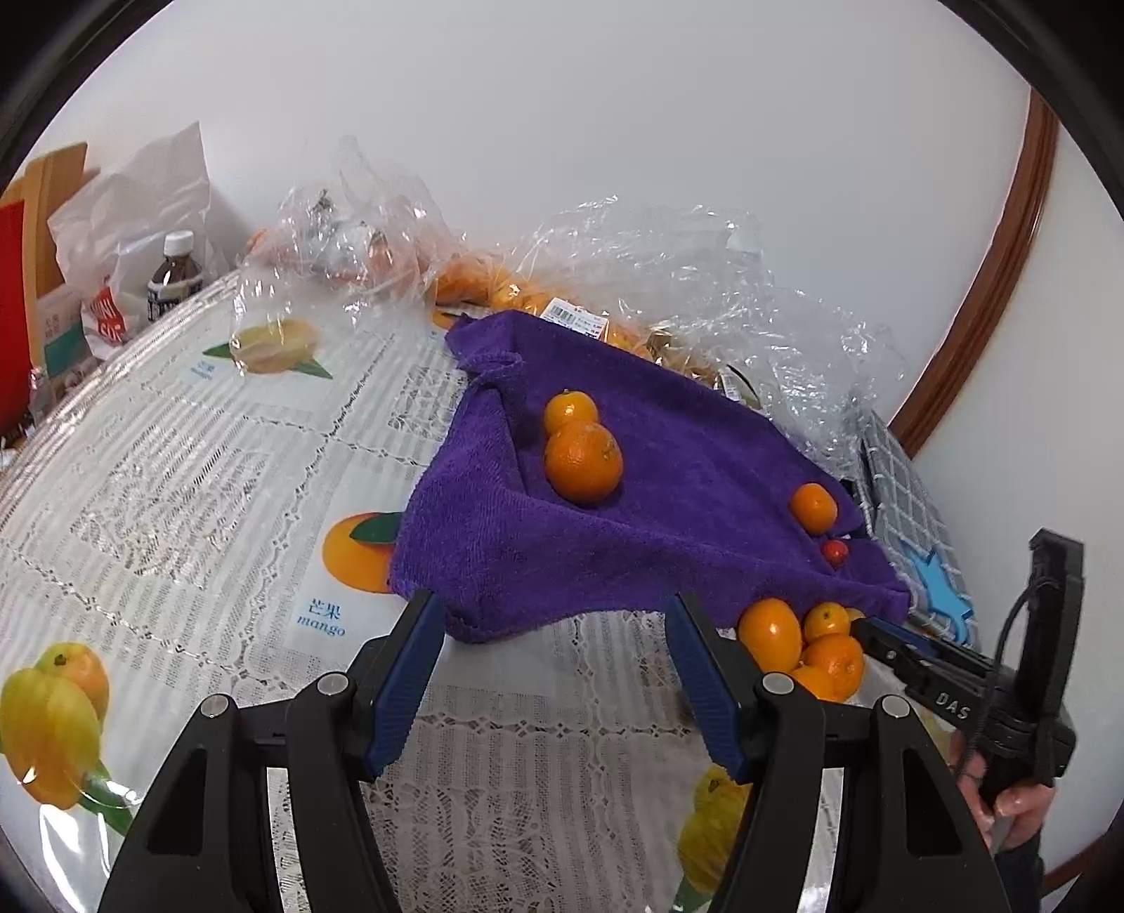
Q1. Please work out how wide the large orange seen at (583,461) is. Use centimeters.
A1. 3.9 cm or so.

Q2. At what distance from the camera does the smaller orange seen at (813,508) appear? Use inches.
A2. I'd estimate 11.6 in.

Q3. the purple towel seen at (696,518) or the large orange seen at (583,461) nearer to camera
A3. the large orange

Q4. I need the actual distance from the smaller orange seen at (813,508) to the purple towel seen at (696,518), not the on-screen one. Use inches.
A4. Looks like 4.8 in.

